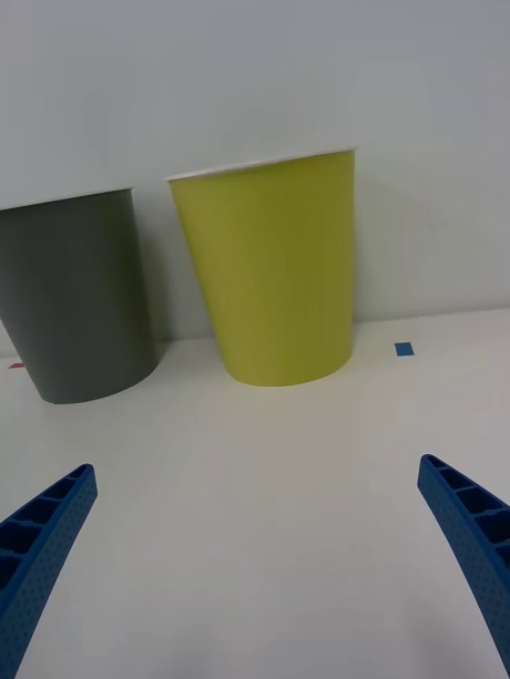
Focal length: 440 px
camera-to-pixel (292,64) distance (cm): 51.4
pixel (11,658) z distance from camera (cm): 9.4
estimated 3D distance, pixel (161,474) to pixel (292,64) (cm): 48.0
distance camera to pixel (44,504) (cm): 12.9
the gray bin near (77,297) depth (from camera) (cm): 47.9
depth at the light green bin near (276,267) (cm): 42.8
